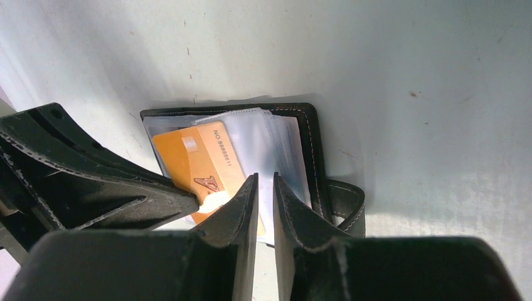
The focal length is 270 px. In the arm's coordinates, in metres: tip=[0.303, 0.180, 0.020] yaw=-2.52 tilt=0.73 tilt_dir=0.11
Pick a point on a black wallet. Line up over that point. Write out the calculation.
Black wallet: at (337, 197)
Spot straight below the gripper: (276, 172)
Gap right in the picture ≈ 0.039 m
Gap up in the picture ≈ 0.004 m
Picture right, in the arm's axes = (cos(yaw), sin(yaw)) = (cos(-2.52), sin(-2.52)) = (-0.813, -0.582)
Picture up, in the arm's axes = (-sin(yaw), cos(yaw)) = (0.582, -0.813)
Move = gap right × picture right + gap up × picture up = 0.039 × (-0.813, -0.582) + 0.004 × (0.582, -0.813) = (-0.029, -0.026) m
New position = tip + move = (0.303, 0.180) + (-0.029, -0.026) = (0.274, 0.154) m
Length of the move = √((-0.029)² + (-0.026)²) = 0.039 m
Already lined up (within 0.02 m)? 0.039 ≥ 0.02, so no
